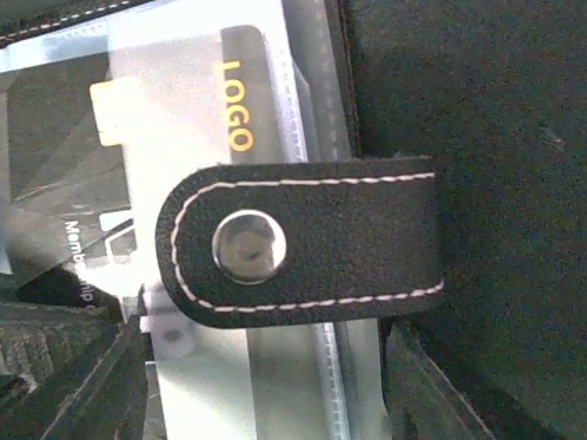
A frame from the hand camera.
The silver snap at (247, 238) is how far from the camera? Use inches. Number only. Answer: 3.0
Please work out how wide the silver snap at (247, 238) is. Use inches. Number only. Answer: 0.4
